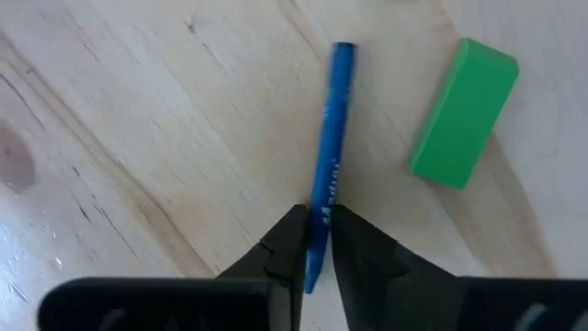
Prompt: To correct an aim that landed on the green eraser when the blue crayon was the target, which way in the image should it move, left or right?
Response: Left.

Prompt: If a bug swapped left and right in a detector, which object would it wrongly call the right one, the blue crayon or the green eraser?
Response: The blue crayon.

